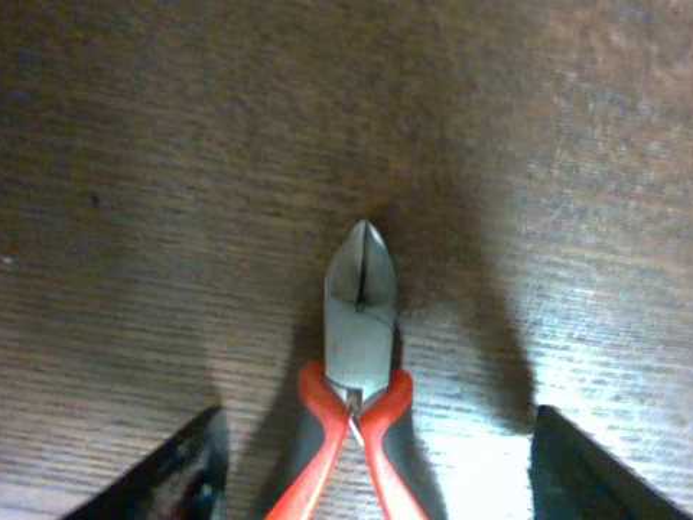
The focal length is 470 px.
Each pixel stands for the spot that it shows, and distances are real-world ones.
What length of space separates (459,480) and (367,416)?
3.4 cm

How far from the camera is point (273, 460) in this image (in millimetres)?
103

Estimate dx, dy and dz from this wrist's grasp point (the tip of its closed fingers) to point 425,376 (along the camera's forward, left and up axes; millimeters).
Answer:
(1, -9, 11)

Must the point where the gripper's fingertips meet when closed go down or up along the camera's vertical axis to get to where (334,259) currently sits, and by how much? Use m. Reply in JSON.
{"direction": "up", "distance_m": 0.035}

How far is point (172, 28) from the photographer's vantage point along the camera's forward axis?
0.259 ft

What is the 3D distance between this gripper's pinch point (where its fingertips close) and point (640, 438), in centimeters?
5.7

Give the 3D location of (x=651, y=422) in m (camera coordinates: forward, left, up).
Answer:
(0.096, -0.066, -0.035)

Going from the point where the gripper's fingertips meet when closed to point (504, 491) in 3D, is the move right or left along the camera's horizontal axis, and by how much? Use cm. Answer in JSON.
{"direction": "right", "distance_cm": 2.8}

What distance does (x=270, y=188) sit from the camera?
0.281 ft

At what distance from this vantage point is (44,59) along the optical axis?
82mm

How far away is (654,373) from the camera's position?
9.3cm

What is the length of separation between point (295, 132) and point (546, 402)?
74mm

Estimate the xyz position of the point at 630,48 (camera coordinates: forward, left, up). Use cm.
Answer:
(7.6, -4.9, 3.6)

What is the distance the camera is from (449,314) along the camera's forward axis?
0.091m

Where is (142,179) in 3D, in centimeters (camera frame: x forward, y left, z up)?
(8.6, 3.6, 1.4)

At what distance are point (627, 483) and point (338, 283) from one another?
5.4 centimetres

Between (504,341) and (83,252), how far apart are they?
8.3 centimetres

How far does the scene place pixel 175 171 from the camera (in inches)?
3.38

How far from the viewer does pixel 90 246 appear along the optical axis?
0.091m

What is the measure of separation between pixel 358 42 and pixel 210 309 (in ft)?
0.184

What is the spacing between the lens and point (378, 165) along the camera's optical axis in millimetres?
84
